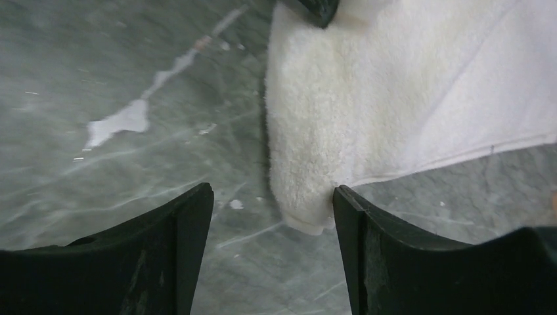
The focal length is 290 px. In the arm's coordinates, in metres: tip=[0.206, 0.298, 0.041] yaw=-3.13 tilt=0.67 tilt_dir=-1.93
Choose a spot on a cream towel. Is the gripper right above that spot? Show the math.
Cream towel: pixel (410, 91)
Spot straight below the gripper: (258, 171)
Error right in the picture ≈ 0.096 m
Error up in the picture ≈ 0.051 m
Picture right, in the arm's axes = (cos(yaw), sin(yaw)) = (cos(-3.13), sin(-3.13)) = (-1.000, -0.012)
Picture up, in the arm's axes = (-sin(yaw), cos(yaw)) = (0.012, -1.000)
Move = error right · picture right + error up · picture up = 0.096 · (-1.000, -0.012) + 0.051 · (0.012, -1.000) = (-0.095, -0.052) m
Target = tip + move = (0.206, 0.298) + (-0.095, -0.052) = (0.111, 0.246) m
Distance to move = √((-0.095)² + (-0.052)²) = 0.108 m
Lined up (within 0.02 m)? 0.108 ≥ 0.02, so no
